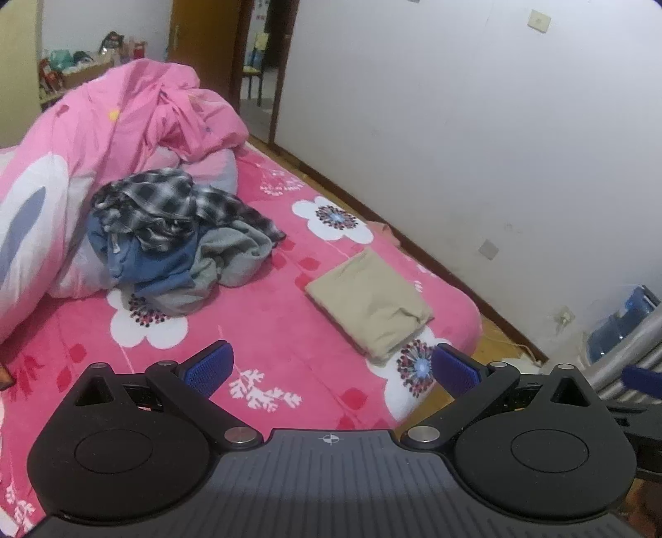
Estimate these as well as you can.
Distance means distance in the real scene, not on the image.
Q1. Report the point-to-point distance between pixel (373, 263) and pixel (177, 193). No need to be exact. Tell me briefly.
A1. The estimated distance from pixel (177, 193) to pixel (373, 263) is 0.5 meters.

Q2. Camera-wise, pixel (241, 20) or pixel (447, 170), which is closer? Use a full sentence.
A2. Of pixel (241, 20) and pixel (447, 170), the one in front from the camera's view is pixel (447, 170).

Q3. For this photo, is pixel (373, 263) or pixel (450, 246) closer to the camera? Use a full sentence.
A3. Comparing how far pixel (373, 263) and pixel (450, 246) are from the camera, the nearer is pixel (373, 263).

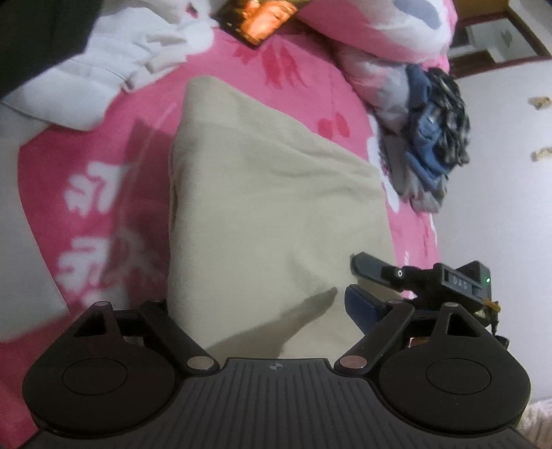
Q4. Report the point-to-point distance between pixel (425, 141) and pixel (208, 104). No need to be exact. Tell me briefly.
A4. The estimated distance from pixel (208, 104) to pixel (425, 141) is 0.5 meters.

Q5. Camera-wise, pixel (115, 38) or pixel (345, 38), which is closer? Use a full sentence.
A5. Of pixel (115, 38) and pixel (345, 38), the one in front from the camera's view is pixel (115, 38).

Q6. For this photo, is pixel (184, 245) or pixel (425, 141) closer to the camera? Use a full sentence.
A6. Comparing how far pixel (184, 245) and pixel (425, 141) are from the camera, the nearer is pixel (184, 245).

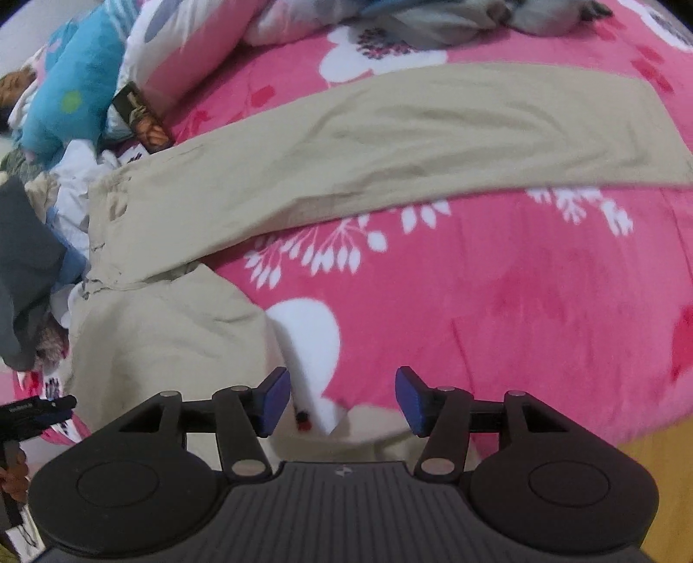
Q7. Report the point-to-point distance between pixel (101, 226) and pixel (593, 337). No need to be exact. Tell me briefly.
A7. The estimated distance from pixel (593, 337) to pixel (101, 226) is 0.7 meters.

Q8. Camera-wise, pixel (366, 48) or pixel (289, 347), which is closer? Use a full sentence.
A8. Of pixel (366, 48) and pixel (289, 347), the one in front from the camera's view is pixel (289, 347).

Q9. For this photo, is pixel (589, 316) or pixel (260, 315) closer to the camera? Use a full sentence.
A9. Comparing how far pixel (589, 316) and pixel (260, 315) are from the camera, the nearer is pixel (589, 316).

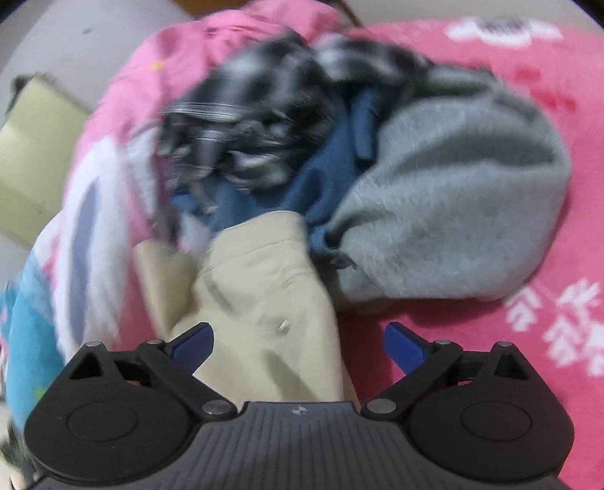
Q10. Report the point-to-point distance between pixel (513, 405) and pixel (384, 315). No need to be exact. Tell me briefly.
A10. The estimated distance from pixel (384, 315) to pixel (513, 405) is 0.2 meters.

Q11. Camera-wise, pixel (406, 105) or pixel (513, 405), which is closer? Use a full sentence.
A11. Of pixel (406, 105) and pixel (513, 405), the one in front from the camera's view is pixel (513, 405).

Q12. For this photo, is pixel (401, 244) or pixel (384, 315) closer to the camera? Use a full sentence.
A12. Comparing how far pixel (401, 244) and pixel (384, 315) are from the camera, the nearer is pixel (401, 244).

